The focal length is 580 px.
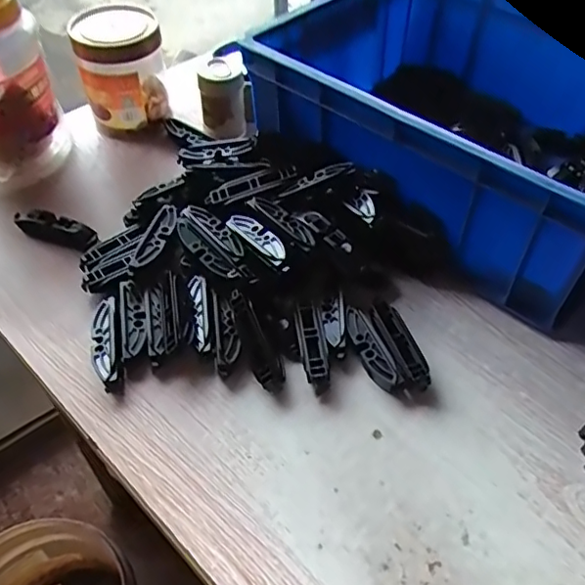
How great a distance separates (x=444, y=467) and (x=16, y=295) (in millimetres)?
379

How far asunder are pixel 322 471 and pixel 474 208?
8.55 inches

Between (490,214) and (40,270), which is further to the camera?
(40,270)

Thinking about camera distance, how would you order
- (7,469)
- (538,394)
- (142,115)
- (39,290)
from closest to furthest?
(538,394) → (39,290) → (142,115) → (7,469)

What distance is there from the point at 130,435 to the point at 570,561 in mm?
286

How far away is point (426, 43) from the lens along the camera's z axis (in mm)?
679

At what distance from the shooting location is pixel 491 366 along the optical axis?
0.427 m

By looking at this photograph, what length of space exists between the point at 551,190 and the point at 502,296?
11.4cm

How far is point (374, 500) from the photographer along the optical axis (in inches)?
14.26

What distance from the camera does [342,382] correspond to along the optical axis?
0.419 metres

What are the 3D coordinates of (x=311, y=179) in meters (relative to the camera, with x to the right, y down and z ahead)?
(0.016, -0.093, 0.472)

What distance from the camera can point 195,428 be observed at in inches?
15.82

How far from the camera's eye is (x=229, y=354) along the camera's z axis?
0.420 meters

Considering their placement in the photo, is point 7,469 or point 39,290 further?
point 7,469

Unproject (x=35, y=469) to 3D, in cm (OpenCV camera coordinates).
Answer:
(-51.2, 35.2, 114.9)

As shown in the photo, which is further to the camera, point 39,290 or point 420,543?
point 39,290

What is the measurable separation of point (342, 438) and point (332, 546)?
0.072m

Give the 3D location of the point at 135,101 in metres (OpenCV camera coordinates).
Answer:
(-0.163, -0.198, 0.596)

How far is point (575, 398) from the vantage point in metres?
0.407

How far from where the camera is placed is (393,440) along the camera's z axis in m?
0.391

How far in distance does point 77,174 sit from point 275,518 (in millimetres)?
409

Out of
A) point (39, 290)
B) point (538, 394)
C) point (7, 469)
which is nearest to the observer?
point (538, 394)

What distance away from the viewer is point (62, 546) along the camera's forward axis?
0.911 metres
